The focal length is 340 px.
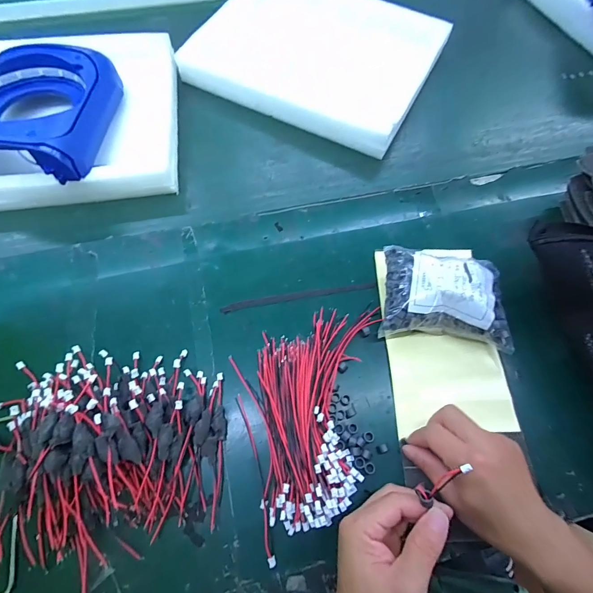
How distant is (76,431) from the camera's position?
28.1 centimetres

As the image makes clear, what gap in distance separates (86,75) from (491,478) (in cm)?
63.4

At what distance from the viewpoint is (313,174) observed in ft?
1.648

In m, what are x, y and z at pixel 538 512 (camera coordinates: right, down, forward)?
(0.186, 0.166, 0.262)

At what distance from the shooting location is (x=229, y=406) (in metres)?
0.347

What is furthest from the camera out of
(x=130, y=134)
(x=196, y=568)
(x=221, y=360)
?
(x=130, y=134)

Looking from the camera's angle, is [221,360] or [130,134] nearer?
[221,360]

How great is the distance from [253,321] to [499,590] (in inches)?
14.84

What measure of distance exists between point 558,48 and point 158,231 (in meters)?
0.751

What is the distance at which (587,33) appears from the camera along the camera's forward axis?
0.574 metres

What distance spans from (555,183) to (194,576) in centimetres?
62.7

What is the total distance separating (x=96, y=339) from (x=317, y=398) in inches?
9.77

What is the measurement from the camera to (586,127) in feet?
1.749

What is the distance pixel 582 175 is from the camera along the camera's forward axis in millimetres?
417

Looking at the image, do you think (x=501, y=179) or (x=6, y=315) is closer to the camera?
(x=6, y=315)

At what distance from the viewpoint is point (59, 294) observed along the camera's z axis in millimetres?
391

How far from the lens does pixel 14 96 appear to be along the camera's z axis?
1.458ft

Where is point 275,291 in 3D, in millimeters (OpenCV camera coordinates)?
(-25, -6, 405)

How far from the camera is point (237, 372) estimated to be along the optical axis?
1.185 feet

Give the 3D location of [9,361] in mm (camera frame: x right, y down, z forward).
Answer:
(-298, 67, 354)

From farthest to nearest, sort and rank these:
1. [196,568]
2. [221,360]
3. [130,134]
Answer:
[130,134]
[221,360]
[196,568]

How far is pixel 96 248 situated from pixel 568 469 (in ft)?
1.834

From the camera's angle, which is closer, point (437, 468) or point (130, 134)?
point (437, 468)
